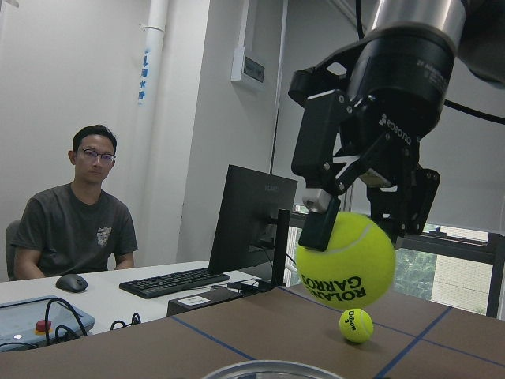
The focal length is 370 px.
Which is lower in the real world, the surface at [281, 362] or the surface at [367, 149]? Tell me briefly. Of the surface at [281, 362] and the surface at [367, 149], the surface at [281, 362] is lower.
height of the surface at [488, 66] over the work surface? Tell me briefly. Measured up from the work surface, the surface at [488, 66] is at 434 millimetres.
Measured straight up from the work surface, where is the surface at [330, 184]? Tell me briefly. Measured up from the work surface, the surface at [330, 184] is at 295 millimetres.
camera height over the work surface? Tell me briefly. The lens's height over the work surface is 286 millimetres.
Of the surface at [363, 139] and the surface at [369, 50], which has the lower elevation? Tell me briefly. Of the surface at [363, 139] and the surface at [369, 50], the surface at [363, 139] is lower.
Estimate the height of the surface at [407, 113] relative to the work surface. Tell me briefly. Measured up from the work surface, the surface at [407, 113] is at 356 millimetres.
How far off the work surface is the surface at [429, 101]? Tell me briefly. The surface at [429, 101] is 362 millimetres above the work surface.
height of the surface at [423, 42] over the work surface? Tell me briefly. The surface at [423, 42] is 405 millimetres above the work surface.
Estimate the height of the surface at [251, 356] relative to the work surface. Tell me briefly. Measured up from the work surface, the surface at [251, 356] is at 0 millimetres.
